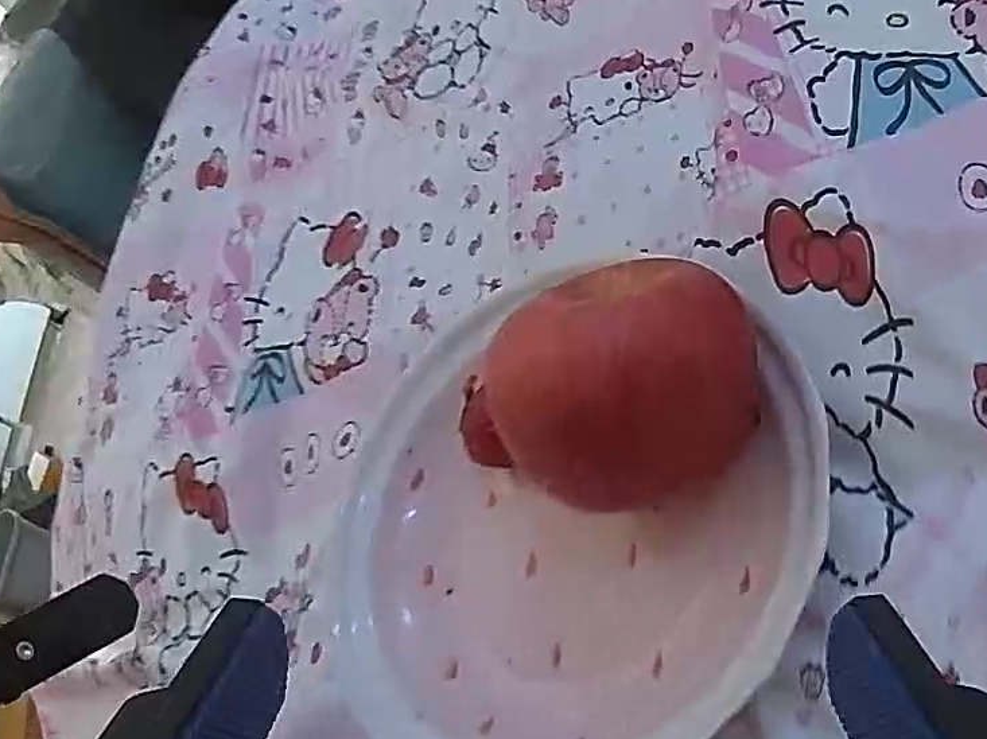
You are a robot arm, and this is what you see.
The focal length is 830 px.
From the apple near (624, 384) to the white plate near (778, 637): what is the 3D move in camera-relative left/right, up/down and forward/back? -> 1.6 in to the right; 2.7 in down; 0.7 in back
Quick check: is the apple too wide for fingers that open to 5 in? True or false? -> False
